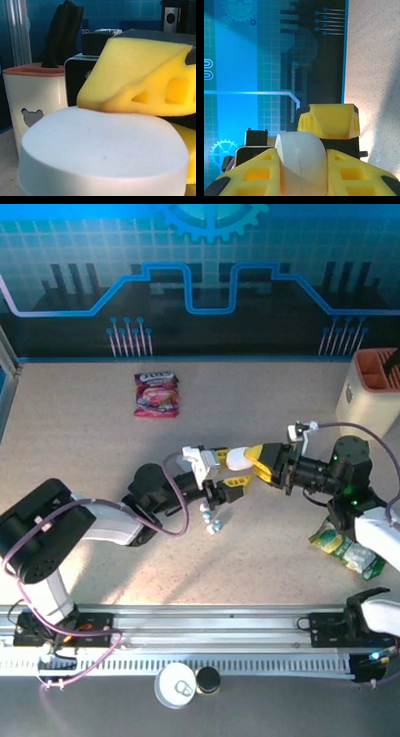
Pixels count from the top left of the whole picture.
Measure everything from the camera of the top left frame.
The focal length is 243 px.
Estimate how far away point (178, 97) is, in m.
0.086
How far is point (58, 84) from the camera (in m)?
0.409
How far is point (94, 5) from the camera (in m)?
0.628
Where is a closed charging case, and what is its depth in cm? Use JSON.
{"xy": [101, 171], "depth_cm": 4.4}
